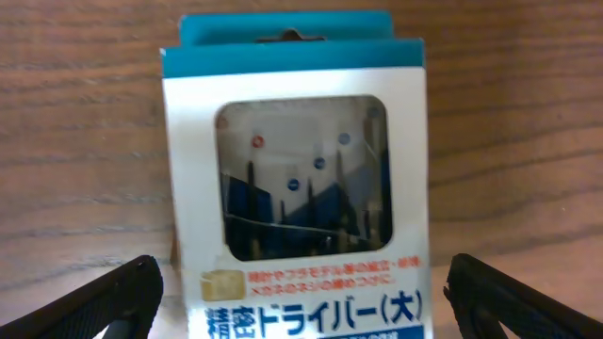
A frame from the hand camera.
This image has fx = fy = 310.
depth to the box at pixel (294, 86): 8.3 centimetres
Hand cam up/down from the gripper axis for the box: up
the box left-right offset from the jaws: left 0.1 centimetres
